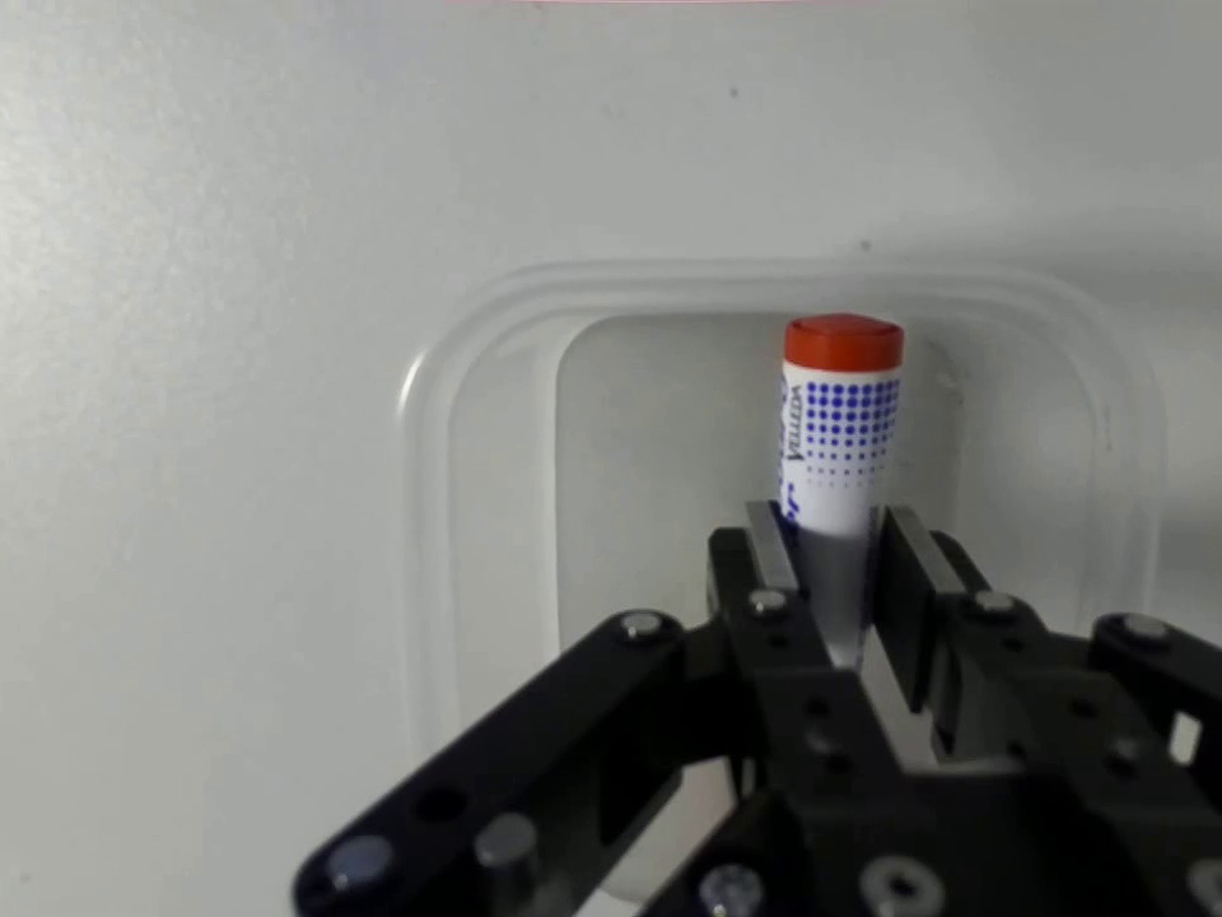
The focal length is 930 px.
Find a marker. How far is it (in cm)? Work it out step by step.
Position in the image: (843, 348)
Edge pixels: (779, 485), (882, 493)
Size in the image = √((882 - 779)² + (493 - 485)²) = 103 px
Real size ≈ 1.8 cm
Depth = focal length × real size / size in the image = 930 × 1.8 / 103 = 16.3 cm
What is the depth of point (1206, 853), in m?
0.076
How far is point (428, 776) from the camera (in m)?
0.094
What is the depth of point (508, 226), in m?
0.184
